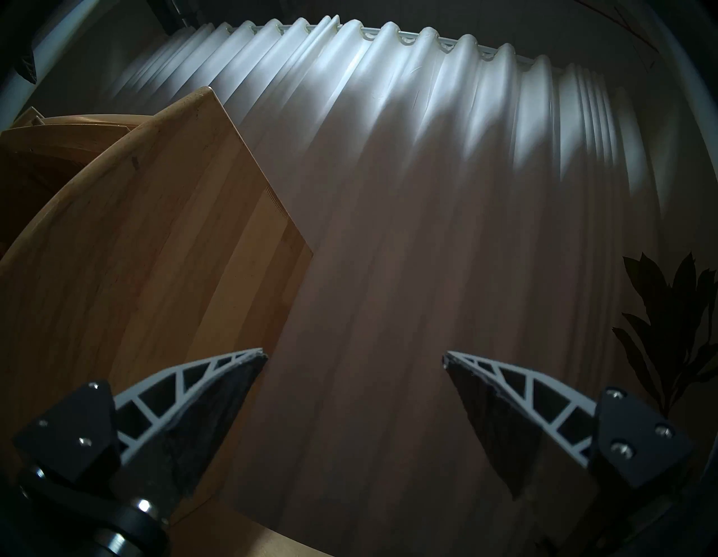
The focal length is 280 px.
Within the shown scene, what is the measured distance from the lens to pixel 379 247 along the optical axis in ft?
3.350

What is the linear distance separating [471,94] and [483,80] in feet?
0.559

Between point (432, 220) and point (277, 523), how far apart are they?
116.9 centimetres

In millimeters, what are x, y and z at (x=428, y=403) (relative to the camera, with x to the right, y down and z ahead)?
(228, 391, 813)

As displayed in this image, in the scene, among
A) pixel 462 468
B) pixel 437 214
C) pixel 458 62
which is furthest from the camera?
pixel 458 62

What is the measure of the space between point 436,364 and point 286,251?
26.78 inches

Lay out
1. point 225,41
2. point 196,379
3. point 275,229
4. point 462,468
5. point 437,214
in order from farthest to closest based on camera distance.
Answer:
1. point 225,41
2. point 437,214
3. point 462,468
4. point 275,229
5. point 196,379

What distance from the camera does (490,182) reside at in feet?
3.457

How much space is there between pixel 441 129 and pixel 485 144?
20.8 centimetres

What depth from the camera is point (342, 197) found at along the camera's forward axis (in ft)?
3.638

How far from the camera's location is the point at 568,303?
852 millimetres

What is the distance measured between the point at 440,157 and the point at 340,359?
3.002 feet

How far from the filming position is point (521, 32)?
1323 millimetres

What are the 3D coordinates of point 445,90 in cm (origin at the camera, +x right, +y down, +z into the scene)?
(44.9, -91.9, 124.4)

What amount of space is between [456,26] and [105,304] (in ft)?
7.408

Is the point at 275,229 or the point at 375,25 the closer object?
the point at 275,229

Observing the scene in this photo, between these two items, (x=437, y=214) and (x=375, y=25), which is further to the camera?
(x=375, y=25)

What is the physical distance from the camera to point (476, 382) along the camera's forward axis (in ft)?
0.272

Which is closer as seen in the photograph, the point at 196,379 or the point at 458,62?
the point at 196,379

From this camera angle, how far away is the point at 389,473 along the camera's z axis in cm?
75.7

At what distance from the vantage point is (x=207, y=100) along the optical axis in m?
0.160

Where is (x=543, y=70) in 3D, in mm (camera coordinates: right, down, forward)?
(1048, -1140, 1239)

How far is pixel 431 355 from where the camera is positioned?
33.81 inches
